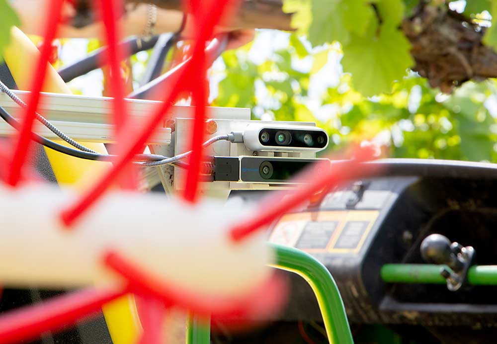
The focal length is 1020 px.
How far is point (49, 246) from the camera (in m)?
0.642
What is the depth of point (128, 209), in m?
0.650
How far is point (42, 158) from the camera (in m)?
1.034
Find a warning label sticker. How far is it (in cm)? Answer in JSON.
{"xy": [325, 231], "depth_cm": 147.0}
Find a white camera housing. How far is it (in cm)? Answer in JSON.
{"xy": [284, 138], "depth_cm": 98.1}
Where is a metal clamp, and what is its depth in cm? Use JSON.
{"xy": [449, 259], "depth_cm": 134.5}
